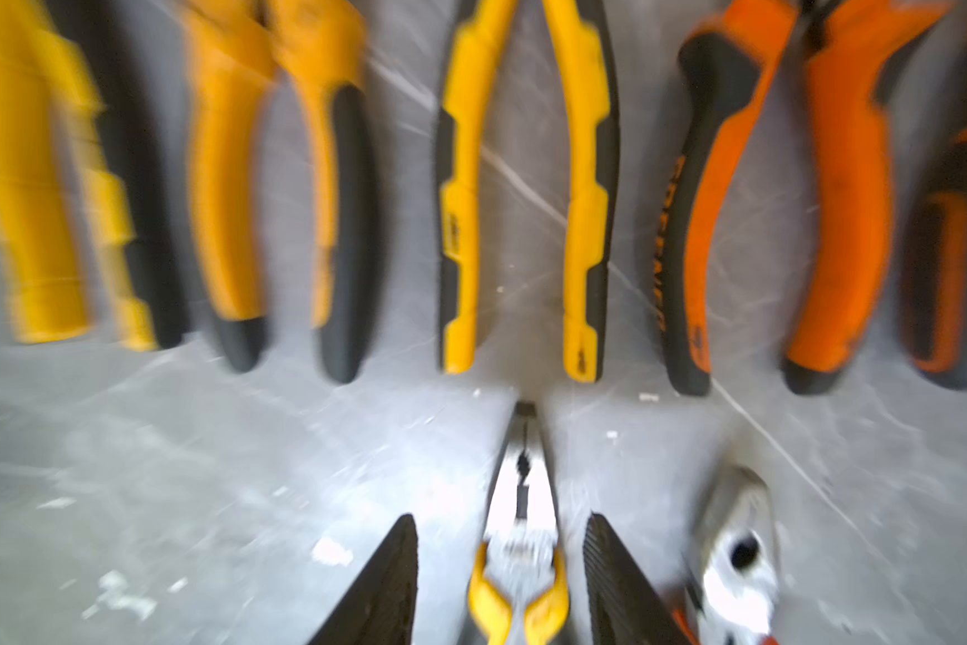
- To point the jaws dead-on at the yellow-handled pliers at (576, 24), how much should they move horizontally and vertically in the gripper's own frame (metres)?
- 0.020 m right; 0.108 m up
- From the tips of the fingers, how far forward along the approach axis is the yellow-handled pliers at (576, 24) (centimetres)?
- 5.4 cm
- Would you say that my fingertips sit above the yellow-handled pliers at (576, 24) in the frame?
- no
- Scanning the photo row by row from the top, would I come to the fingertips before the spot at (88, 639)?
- yes
